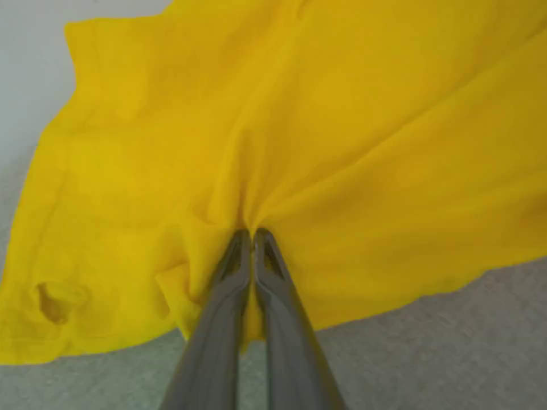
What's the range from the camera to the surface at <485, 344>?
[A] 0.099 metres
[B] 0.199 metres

A

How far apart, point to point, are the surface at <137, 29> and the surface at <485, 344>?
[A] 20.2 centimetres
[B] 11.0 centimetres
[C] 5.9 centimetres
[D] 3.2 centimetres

A

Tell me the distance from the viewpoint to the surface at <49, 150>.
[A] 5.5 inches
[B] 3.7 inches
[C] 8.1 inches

A

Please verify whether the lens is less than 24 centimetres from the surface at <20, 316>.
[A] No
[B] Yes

B

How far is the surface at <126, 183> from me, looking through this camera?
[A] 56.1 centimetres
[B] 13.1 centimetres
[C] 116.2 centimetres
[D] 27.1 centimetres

B

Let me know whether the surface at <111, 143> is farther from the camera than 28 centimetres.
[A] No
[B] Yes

A

